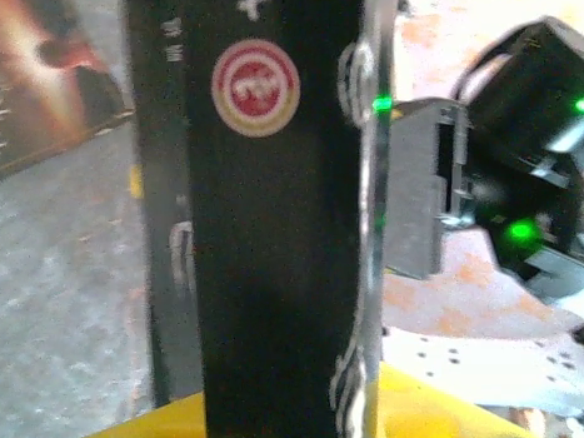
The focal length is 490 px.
depth of the point at (x=121, y=56)
[inches] Leave out the unit. -> 20.6
Estimate the camera's range to the dark brown book at pixel (x=1, y=66). [inches] Leave out the unit. -> 14.3
What's the distance from my viewpoint to the point at (x=463, y=263)? [inches] Leave out the unit. -> 28.0
From this vantage point, how far off is the point at (x=21, y=387)? [inches] Leave out the unit. -> 12.3
